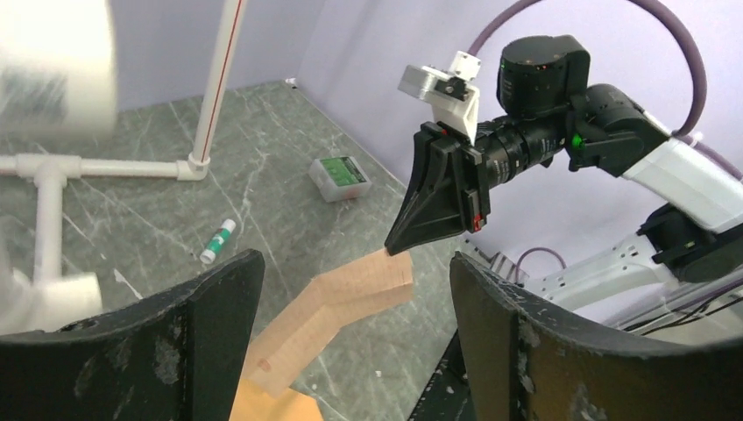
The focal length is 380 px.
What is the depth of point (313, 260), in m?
0.660
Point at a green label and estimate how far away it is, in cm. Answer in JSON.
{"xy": [344, 173], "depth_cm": 78.4}
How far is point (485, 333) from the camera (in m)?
0.102
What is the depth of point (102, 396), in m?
0.061
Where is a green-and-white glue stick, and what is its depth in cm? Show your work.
Location: (225, 230)
Edges: (204, 262), (232, 220)
Size in pixels = √((232 - 204)² + (262 - 220)²) = 50 px
Real size ≈ 8.2 cm
Distance from the camera = focal length · real size / size in pixels = 380 · 8.2 / 50 = 62.3 cm
